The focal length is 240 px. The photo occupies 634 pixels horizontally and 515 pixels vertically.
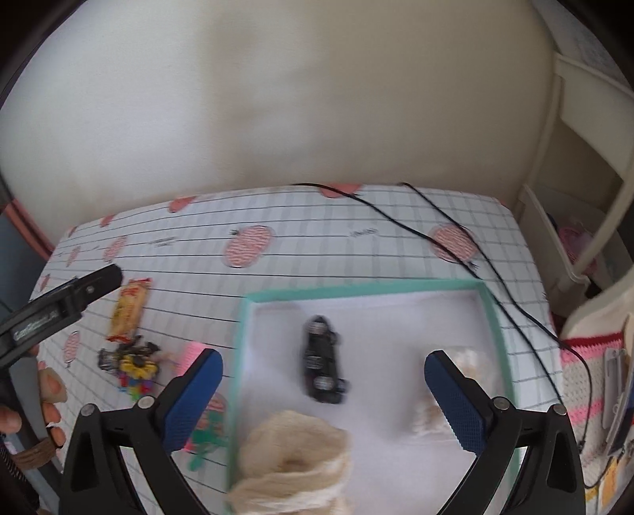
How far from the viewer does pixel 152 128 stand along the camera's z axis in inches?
13.03

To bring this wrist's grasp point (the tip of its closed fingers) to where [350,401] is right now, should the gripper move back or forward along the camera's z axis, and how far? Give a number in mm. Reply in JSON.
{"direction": "forward", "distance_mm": 52}

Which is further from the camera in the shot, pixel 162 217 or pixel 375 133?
pixel 162 217

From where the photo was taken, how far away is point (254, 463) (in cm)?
13.3

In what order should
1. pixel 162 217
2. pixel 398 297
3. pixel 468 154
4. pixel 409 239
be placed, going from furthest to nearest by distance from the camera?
1. pixel 162 217
2. pixel 468 154
3. pixel 409 239
4. pixel 398 297

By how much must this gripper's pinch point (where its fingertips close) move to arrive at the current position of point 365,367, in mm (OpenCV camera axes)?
(36, 38, 66)

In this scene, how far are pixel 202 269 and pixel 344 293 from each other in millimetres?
186

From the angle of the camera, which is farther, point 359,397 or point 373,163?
point 373,163

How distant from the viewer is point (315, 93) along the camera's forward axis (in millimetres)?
290

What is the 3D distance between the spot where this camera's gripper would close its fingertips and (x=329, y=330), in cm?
6.0

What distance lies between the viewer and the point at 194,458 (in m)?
0.159

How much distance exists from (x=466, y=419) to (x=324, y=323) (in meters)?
0.136

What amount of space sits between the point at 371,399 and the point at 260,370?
0.328 ft

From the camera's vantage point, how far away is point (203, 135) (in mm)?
357

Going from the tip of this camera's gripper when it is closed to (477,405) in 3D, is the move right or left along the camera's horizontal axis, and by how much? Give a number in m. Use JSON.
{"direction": "right", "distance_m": 0.050}

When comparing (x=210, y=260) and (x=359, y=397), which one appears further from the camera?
(x=210, y=260)

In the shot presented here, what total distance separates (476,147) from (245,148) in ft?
1.339

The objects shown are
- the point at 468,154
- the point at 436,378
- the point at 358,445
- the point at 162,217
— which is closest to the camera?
the point at 436,378

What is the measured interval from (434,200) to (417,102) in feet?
0.520

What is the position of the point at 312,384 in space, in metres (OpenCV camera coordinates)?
(-0.007, 0.077, 0.167)

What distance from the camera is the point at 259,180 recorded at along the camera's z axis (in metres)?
0.440

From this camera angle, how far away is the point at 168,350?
0.740 ft

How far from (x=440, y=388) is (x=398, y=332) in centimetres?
12.9

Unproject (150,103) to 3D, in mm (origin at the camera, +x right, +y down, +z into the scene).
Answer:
(-328, -336, 285)

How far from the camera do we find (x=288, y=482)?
0.113 m

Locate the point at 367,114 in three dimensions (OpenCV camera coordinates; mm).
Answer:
(70, -255, 310)

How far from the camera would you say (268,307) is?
231mm
